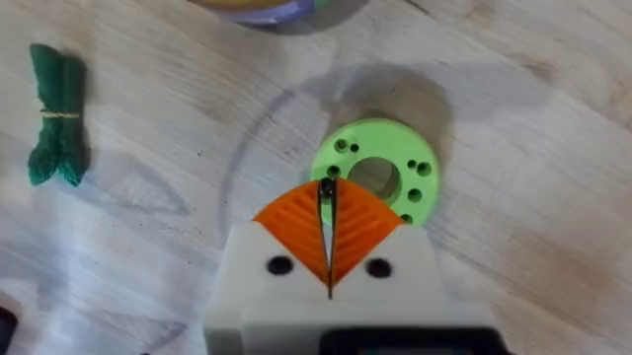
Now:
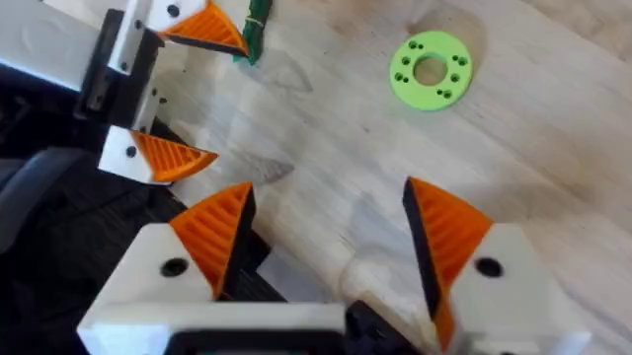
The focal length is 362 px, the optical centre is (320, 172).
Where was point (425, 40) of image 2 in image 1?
[360, 138]
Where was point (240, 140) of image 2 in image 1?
[91, 296]
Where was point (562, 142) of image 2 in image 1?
[568, 263]
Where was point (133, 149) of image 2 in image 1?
out of view
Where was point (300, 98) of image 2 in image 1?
[173, 226]
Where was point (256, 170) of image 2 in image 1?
[128, 335]
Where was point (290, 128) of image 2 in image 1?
[168, 273]
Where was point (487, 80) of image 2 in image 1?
[459, 183]
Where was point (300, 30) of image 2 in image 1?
[148, 116]
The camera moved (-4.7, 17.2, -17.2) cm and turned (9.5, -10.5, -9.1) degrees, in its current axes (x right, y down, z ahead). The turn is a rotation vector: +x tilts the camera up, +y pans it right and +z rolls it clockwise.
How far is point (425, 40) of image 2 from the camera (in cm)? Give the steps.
Same point in image 1: (360, 138)
Lens distortion: small
Without the rotation = (360, 138) rotated by (-9.5, 10.5, 9.1) degrees = (429, 210)
Parallax in y = 210 − 40 = 170 px
Pixels from centre = 210 − 172 = 38 px
Depth = (focal length × move down − pixels from centre × move ahead) / parallax = (362 × 17.2 − 38 × (-17.2)) / 170 = (6226.4 − (-653.6)) / 170 = 6880 / 170 = 40.5 cm
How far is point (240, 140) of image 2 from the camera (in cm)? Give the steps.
Same point in image 1: (91, 296)
Lens distortion: small
Without the rotation = (91, 296) rotated by (-9.5, 10.5, 9.1) degrees = (144, 319)
Parallax in y = 319 − 140 = 179 px
Pixels from centre = 319 − 172 = 147 px
Depth = (focal length × move down − pixels from centre × move ahead) / parallax = (362 × 17.2 − 147 × (-17.2)) / 179 = (6226.4 − (-2528.4)) / 179 = 8754.8 / 179 = 48.9 cm
